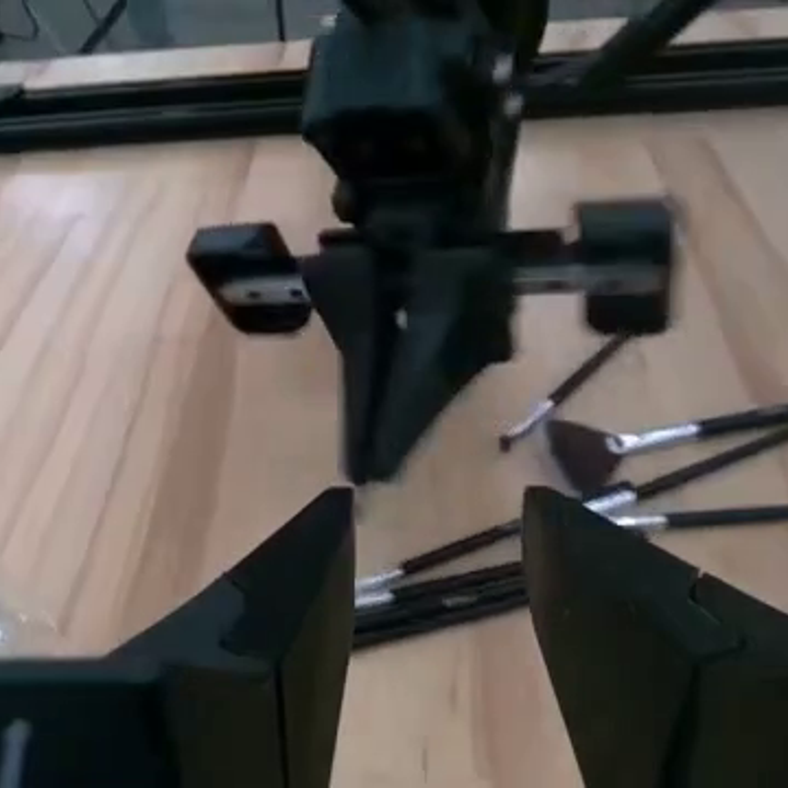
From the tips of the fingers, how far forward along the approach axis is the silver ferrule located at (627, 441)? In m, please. Looking down the gripper's axis, the fingertips are behind the silver ferrule located at (627, 441) by 0.194 m.
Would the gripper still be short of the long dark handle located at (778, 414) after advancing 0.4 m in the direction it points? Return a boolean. false
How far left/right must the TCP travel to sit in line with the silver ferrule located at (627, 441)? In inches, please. Measured left/right from the fingertips, the silver ferrule located at (627, 441) sits 3.9 in to the right.
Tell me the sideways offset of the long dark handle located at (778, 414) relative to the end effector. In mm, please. To line the gripper up with the long dark handle located at (778, 414), it needs to move 170 mm to the right.
